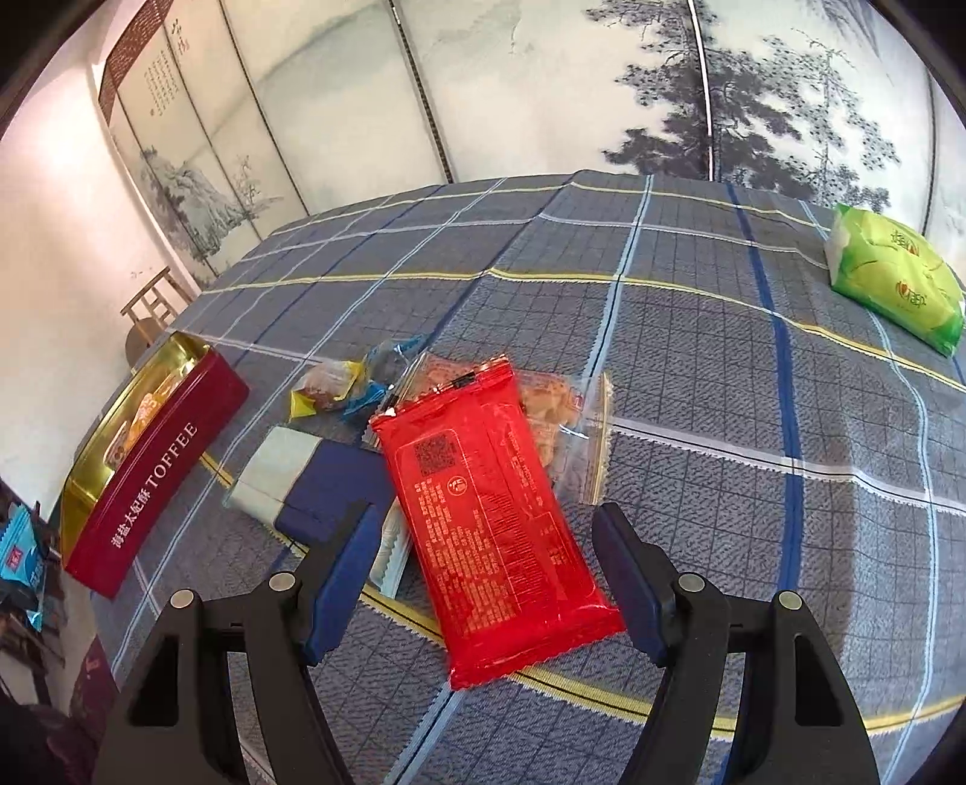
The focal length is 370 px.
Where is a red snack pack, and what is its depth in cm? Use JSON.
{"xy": [514, 595], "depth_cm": 10.6}
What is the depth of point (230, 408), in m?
0.24
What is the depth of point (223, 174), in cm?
90.0
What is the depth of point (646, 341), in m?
0.18
